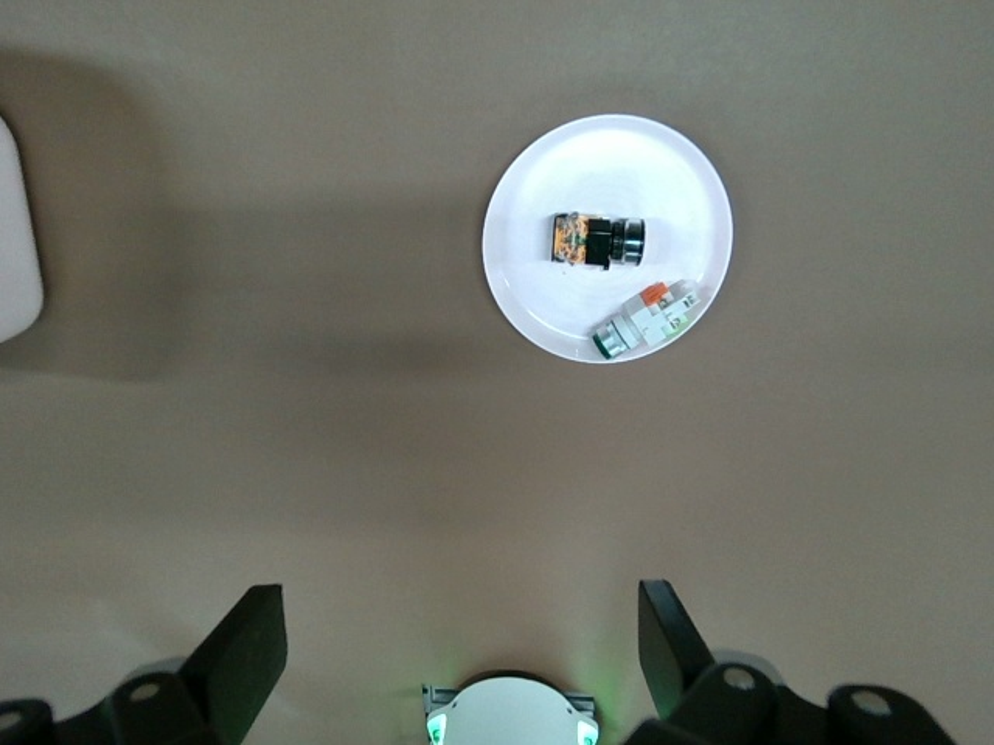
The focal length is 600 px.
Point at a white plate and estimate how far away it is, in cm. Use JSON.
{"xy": [612, 163], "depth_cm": 43.5}
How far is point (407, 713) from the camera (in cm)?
67.9
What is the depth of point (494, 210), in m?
0.447
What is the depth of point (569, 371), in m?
0.505
